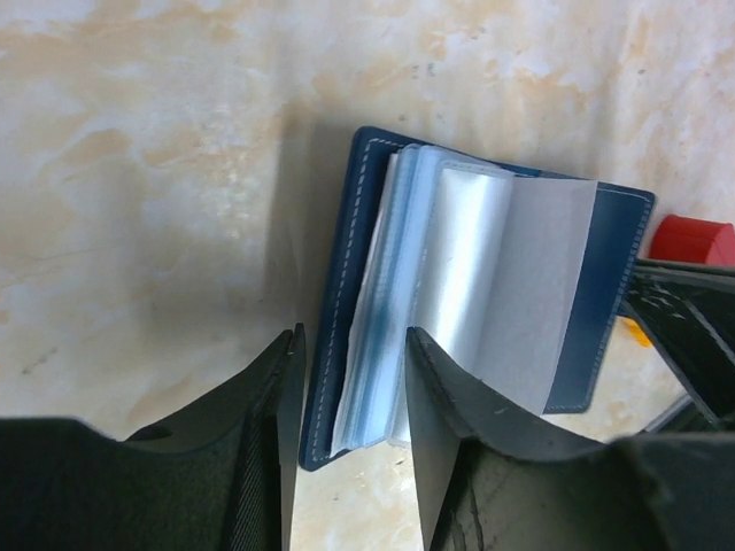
Length of the straight line joining the spot at pixel column 213, row 254 and the spot at pixel column 501, row 356? I need it in cm. Leave out the unit.
10.5
Next: depth of the spot at pixel column 501, row 356 minus depth of the spot at pixel column 149, row 189. I need it in cm. Leave out the unit.
5.6
Next: the spot at pixel column 688, row 246 or the spot at pixel column 216, row 261, which is closer to the camera?
spot at pixel column 216, row 261
Estimate depth: the spot at pixel column 206, row 294. I need it in cm. Leave out the unit.
13.9
Which is nearer in depth, the spot at pixel column 213, row 254 or the spot at pixel column 459, row 302?
spot at pixel column 213, row 254
